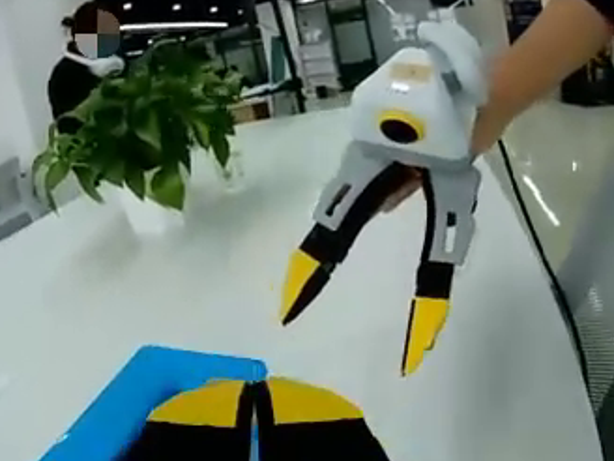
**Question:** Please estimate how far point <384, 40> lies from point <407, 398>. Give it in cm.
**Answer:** Just about 581.9 centimeters.

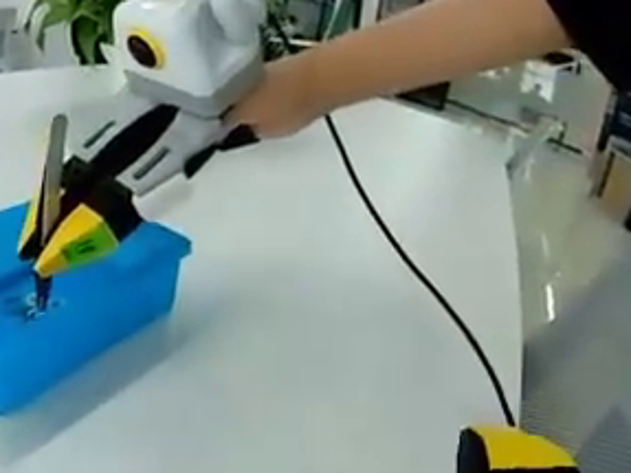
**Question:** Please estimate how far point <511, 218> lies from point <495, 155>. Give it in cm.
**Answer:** Just about 62.9 centimeters.

